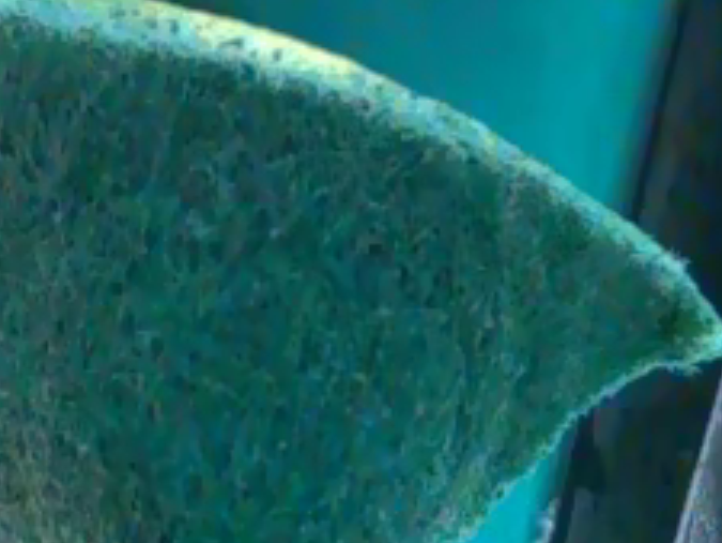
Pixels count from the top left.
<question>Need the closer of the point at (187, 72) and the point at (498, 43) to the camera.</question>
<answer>The point at (187, 72).</answer>
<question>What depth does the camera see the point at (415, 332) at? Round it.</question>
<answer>3 inches.</answer>
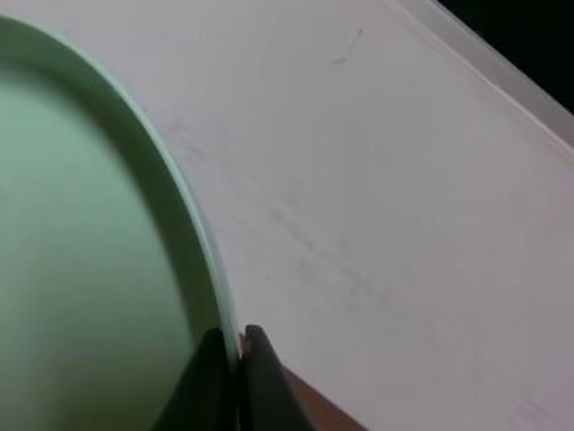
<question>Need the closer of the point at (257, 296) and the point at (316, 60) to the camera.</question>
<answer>The point at (316, 60).</answer>
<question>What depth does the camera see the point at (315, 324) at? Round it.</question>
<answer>20 inches.</answer>
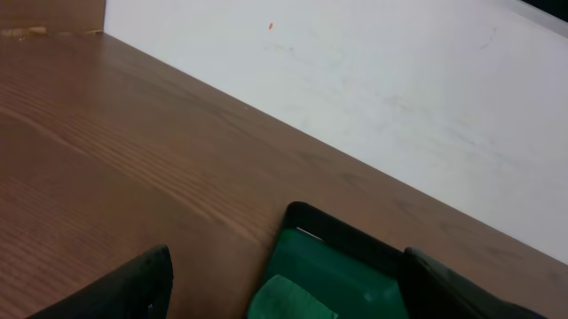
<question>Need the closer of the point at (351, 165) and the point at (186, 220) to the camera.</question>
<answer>The point at (186, 220).</answer>
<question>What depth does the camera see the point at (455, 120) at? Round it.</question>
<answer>22 inches.</answer>
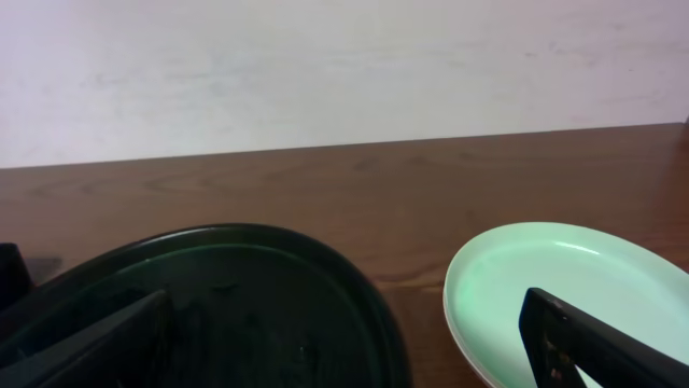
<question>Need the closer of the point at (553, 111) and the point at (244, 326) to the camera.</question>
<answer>The point at (244, 326).</answer>
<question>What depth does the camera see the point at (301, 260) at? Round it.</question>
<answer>14 inches.</answer>
